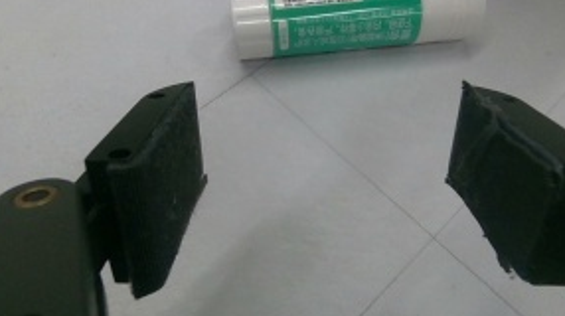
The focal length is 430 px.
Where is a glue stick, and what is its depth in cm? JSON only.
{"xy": [358, 12], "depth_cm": 15.8}
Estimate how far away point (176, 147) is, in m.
0.09
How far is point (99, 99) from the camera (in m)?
0.17
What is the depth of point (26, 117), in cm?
16.1
